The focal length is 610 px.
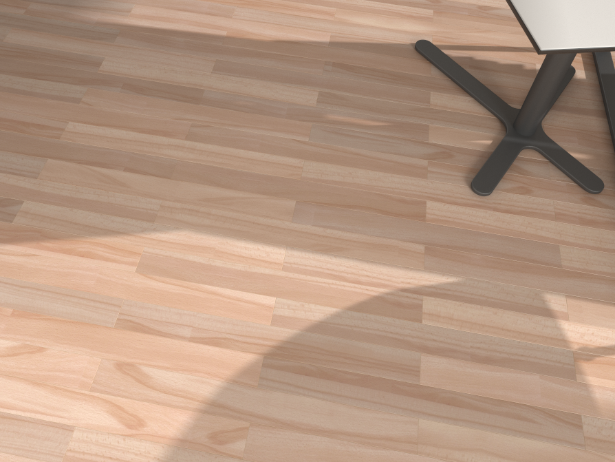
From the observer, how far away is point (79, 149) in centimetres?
200

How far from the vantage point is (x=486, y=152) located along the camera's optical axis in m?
2.11

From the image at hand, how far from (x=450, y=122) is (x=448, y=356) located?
2.87ft

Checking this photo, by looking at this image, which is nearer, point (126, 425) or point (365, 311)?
point (126, 425)

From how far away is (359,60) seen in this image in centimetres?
232

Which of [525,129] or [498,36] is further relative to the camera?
[498,36]

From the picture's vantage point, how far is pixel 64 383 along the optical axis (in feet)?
5.23

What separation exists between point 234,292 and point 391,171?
26.4 inches

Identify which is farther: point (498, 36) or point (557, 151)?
point (498, 36)

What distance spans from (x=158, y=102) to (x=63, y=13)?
67 cm

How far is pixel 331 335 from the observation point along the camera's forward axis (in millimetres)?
1710

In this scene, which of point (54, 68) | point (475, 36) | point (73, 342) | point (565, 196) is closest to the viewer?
point (73, 342)

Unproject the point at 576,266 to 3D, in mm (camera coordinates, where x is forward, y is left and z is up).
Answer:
(1881, -817, -103)

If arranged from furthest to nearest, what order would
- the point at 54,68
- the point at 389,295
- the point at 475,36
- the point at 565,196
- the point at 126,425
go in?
the point at 475,36 > the point at 54,68 > the point at 565,196 > the point at 389,295 > the point at 126,425

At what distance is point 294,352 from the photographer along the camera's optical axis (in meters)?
1.68

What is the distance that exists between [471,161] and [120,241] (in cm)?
118

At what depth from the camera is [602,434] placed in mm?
1621

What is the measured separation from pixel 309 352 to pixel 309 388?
0.09 meters

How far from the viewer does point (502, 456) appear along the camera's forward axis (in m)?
1.57

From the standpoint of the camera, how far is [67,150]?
6.53 feet

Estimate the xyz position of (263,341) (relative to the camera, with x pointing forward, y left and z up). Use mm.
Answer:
(1689, 120, -294)

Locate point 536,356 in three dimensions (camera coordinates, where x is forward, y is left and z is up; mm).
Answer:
(1718, -622, -336)

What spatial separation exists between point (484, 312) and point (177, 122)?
1.18 meters
